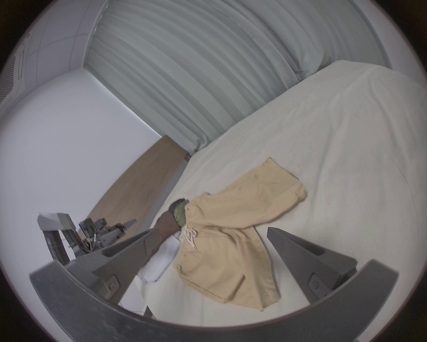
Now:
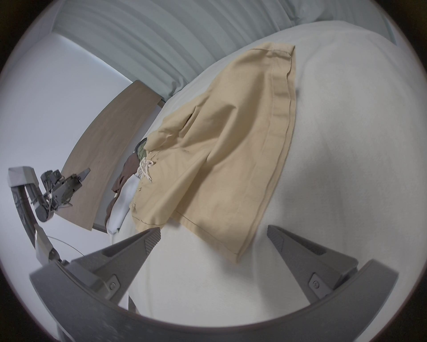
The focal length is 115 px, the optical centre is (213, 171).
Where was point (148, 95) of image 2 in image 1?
[176, 150]
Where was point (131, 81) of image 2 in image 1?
[160, 136]
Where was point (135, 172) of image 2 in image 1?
[173, 233]
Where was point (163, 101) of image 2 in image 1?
[189, 155]
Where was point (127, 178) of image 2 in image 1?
[167, 237]
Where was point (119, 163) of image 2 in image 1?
[148, 212]
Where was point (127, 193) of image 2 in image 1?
[167, 251]
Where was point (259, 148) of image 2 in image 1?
hidden
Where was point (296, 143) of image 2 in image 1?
hidden
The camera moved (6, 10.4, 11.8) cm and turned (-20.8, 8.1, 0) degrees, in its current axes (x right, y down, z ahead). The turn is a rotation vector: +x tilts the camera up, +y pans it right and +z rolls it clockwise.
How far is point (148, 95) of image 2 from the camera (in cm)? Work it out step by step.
Same point in image 1: (176, 150)
Lens distortion: too large to triangulate
Estimated depth ≈ 105.7 cm
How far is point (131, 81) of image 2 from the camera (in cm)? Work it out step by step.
Same point in image 1: (160, 136)
Lens distortion: too large to triangulate
Estimated depth ≈ 96.3 cm
